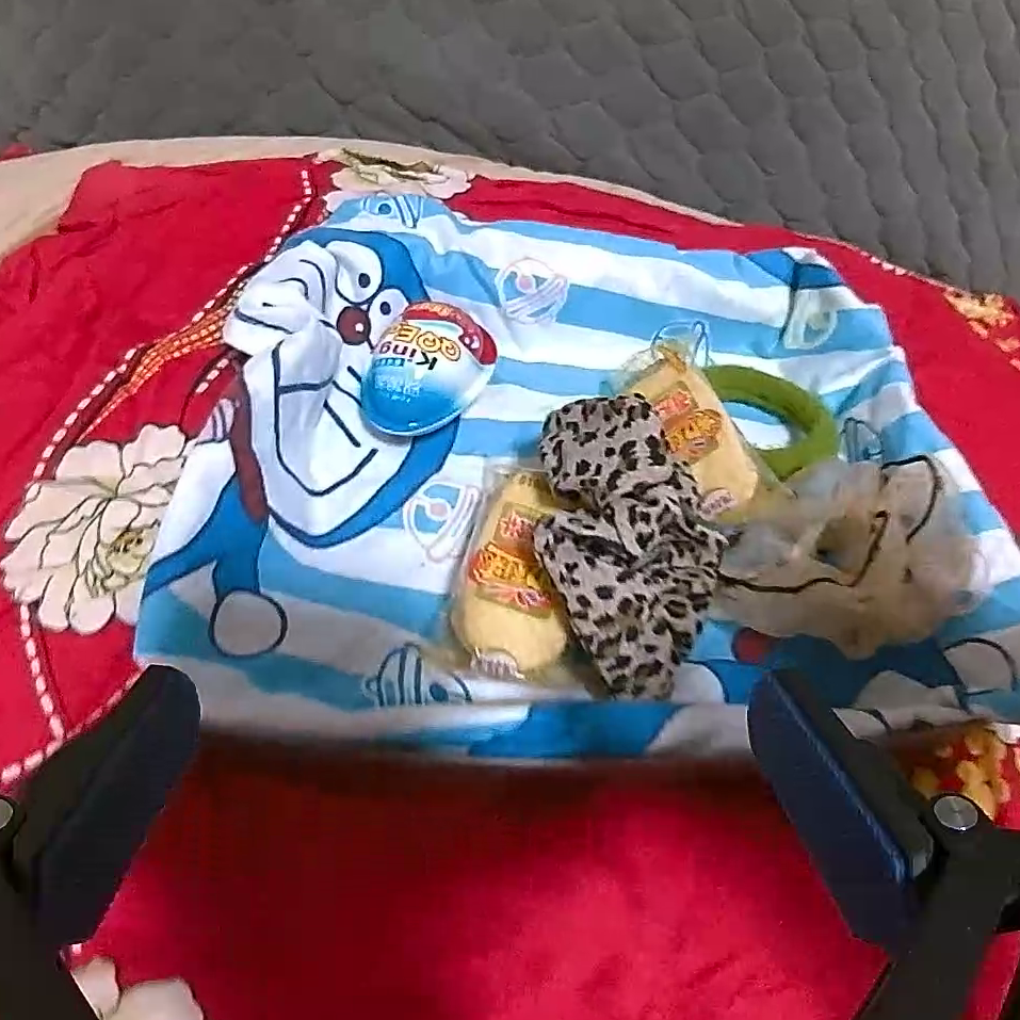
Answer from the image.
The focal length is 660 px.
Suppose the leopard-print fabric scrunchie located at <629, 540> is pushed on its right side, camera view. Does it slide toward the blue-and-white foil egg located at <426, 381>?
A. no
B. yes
B
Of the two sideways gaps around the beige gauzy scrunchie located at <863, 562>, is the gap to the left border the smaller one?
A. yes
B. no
B
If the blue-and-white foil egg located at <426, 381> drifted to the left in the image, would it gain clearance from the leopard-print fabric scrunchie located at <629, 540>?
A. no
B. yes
B
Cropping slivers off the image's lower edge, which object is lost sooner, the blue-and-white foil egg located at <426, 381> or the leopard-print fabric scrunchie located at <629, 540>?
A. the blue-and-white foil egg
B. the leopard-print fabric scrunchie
B
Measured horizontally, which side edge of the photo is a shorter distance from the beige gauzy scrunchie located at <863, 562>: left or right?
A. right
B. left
A
